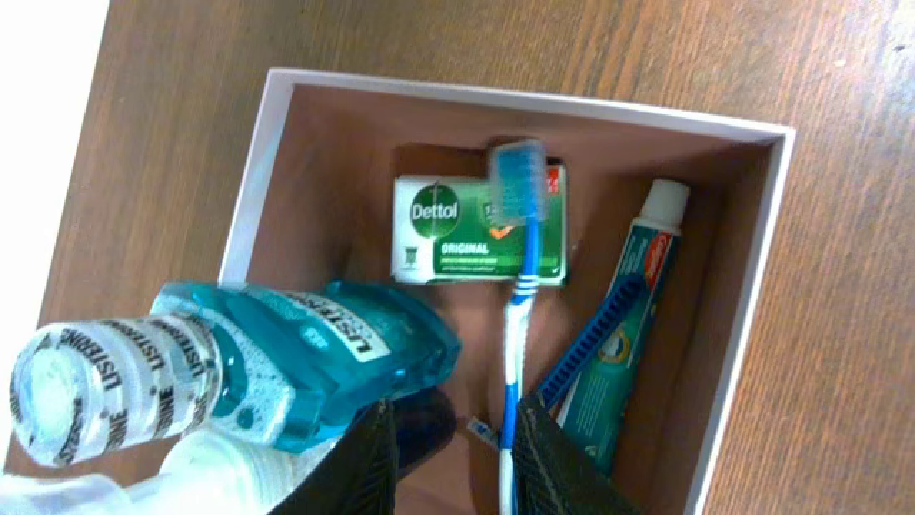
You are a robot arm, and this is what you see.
- Looking at the gripper, is the teal Colgate toothpaste tube at (x=592, y=409) off to its left or its right?
- I'd say right.
- What lateral offset do the fingertips have to make up to be aligned with the green packet?
- Probably 0.4cm to the left.
- Checking alignment with the blue bottle: does the arm go left or right?
- Easy: left.
